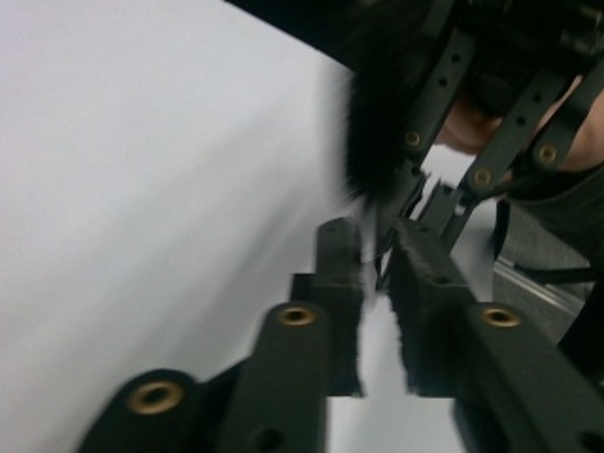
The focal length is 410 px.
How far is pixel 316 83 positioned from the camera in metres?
0.43

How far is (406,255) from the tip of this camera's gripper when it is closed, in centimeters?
2.1

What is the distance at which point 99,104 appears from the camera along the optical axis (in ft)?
0.99

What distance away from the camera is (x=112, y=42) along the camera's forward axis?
36.0cm

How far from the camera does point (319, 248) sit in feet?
0.34

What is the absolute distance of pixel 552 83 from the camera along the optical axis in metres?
0.14

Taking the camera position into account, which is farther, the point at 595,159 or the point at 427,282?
the point at 595,159

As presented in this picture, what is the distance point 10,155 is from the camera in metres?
0.25

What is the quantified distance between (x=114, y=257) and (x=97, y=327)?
4.1 centimetres

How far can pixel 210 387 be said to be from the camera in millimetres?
62

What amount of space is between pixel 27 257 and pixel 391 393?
7.74 inches

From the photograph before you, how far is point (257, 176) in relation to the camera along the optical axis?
0.993 feet

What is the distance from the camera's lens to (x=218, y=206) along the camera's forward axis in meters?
0.27

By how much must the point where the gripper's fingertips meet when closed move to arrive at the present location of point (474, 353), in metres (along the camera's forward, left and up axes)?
(-0.047, -0.009, -0.013)

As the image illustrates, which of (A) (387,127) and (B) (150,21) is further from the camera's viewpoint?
(B) (150,21)

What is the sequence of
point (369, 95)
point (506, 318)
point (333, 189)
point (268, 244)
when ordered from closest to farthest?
1. point (506, 318)
2. point (369, 95)
3. point (268, 244)
4. point (333, 189)

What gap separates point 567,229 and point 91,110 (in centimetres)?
33.9

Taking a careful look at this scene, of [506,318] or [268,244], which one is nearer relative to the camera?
[506,318]

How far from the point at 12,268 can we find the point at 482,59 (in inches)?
8.95

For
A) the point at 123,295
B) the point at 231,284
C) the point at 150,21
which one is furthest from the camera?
the point at 150,21

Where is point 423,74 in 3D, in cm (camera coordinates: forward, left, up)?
(14.9, -4.5, 5.7)

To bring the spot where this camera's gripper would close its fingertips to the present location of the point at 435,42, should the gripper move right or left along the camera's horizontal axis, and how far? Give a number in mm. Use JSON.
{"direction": "right", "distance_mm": 30}

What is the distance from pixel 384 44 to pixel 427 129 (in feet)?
0.12

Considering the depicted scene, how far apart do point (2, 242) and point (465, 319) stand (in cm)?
22.3

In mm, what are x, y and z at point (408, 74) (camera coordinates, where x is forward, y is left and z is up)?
(145, -39, 55)

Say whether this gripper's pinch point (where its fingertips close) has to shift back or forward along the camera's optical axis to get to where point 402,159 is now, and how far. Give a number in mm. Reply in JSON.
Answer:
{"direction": "forward", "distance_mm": 45}

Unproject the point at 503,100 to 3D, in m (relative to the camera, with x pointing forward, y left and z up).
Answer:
(0.189, -0.097, 0.061)
